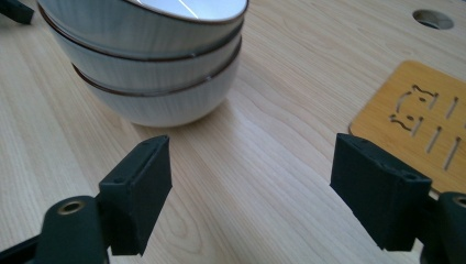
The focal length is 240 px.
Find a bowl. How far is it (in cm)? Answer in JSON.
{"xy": [131, 30], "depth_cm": 10.4}
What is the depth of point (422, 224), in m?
0.066
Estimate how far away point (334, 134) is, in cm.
20.1
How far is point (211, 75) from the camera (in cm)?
14.4
